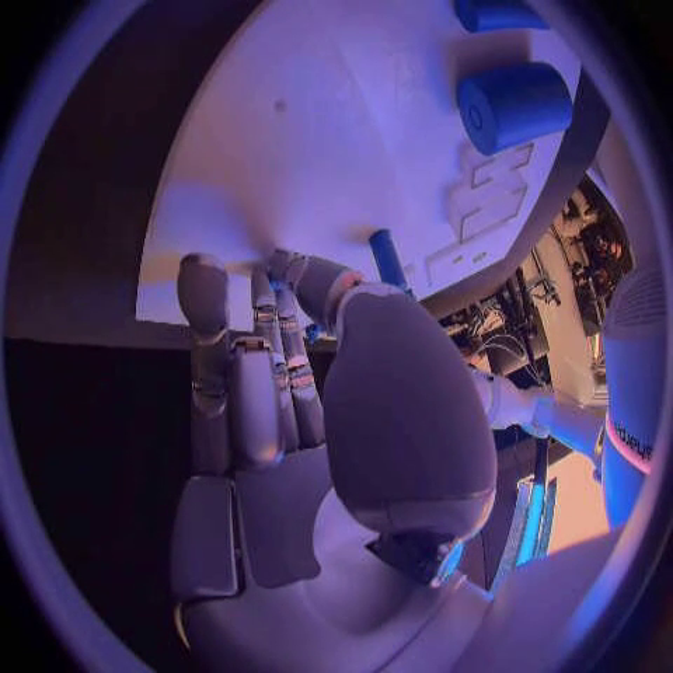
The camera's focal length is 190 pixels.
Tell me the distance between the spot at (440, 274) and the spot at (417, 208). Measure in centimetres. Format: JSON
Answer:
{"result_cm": 15.4}
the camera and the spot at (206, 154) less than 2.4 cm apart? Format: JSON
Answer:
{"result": false}
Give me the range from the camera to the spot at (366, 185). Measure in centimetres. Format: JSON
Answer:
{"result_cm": 9.8}
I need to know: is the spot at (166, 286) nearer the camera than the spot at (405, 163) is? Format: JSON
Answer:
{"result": false}
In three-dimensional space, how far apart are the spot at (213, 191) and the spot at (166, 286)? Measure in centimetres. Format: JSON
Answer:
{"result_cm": 8.6}
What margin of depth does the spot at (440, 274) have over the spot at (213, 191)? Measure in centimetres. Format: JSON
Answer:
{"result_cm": 17.4}
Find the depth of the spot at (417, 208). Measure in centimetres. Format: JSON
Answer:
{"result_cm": 12.4}
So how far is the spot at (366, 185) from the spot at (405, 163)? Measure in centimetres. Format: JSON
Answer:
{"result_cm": 2.6}
